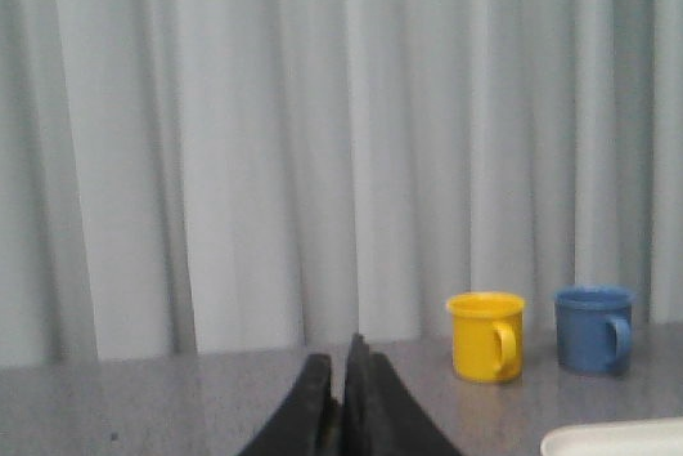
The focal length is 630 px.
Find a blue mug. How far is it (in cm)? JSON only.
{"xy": [593, 312], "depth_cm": 58.7}
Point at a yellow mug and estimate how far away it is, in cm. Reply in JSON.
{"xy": [486, 318], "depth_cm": 58.4}
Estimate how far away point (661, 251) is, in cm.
74.6
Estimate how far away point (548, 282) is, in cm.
76.4
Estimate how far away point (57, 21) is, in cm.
70.1
